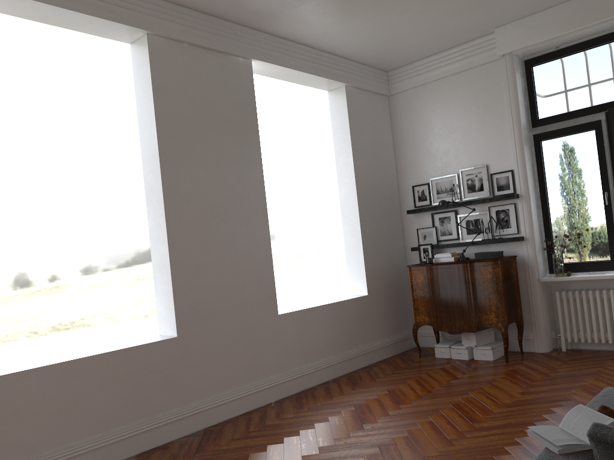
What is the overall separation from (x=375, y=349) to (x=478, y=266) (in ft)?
5.60

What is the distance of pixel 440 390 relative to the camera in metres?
5.31

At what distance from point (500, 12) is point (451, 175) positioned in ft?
6.71

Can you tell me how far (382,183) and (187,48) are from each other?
3.32m

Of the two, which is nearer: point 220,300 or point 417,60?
point 220,300

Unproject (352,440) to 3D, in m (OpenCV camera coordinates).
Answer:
(0.36, 1.56, 4.17)

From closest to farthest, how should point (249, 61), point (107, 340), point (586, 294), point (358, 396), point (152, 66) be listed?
point (152, 66), point (358, 396), point (249, 61), point (586, 294), point (107, 340)

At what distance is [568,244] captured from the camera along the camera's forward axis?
6459mm

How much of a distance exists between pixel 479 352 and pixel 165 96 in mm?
4573

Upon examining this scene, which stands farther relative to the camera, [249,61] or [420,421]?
[249,61]

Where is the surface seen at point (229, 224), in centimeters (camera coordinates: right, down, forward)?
(-77, -17, 534)

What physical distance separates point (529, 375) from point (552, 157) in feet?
8.94

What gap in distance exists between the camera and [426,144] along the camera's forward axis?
736 cm

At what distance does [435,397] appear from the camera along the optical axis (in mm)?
5079

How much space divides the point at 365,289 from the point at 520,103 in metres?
3.00

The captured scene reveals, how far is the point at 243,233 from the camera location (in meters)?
5.47

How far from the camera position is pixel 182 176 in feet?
16.3

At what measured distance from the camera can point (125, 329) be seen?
1820 cm

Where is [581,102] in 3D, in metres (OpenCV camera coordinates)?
(3.25, -1.64, 6.28)

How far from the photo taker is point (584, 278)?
607 cm

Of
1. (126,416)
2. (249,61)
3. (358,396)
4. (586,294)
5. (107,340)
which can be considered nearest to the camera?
(126,416)

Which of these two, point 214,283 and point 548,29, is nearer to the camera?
point 214,283

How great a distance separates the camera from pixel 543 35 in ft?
20.1
